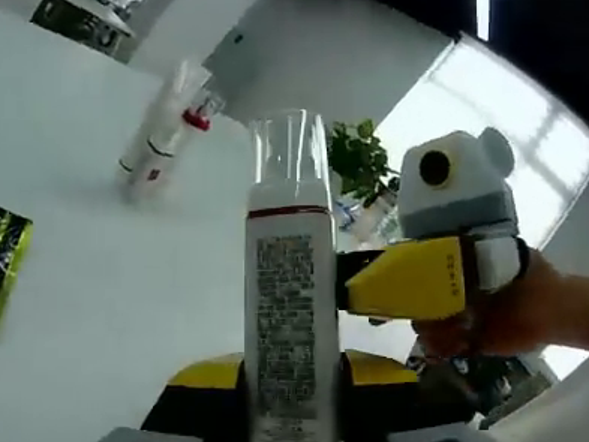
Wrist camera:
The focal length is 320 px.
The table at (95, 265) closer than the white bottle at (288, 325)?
No
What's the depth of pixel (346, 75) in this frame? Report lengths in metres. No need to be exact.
Around 2.73 metres
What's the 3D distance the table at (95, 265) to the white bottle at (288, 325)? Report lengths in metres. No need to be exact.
Around 0.23 metres
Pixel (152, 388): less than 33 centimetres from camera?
Yes
